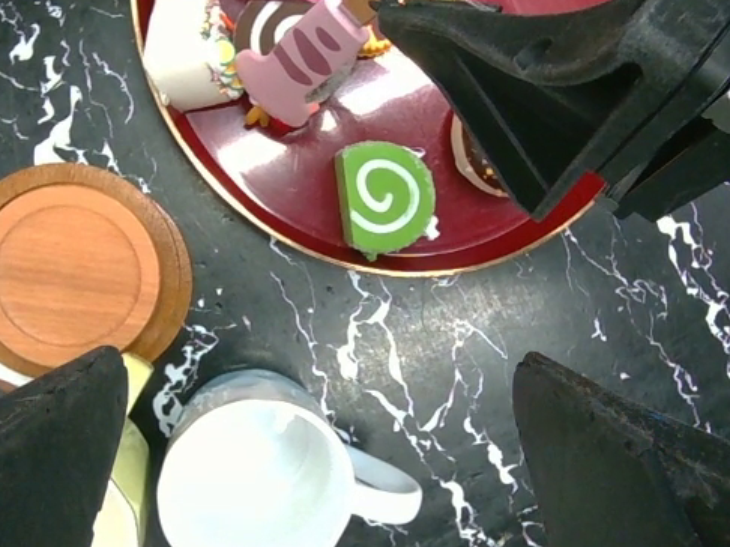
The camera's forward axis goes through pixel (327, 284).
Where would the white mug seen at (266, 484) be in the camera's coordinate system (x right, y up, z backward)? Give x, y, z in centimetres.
(-2.8, -9.3, -30.2)

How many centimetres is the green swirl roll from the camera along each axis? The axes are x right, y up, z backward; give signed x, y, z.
(2.8, 5.8, -33.7)

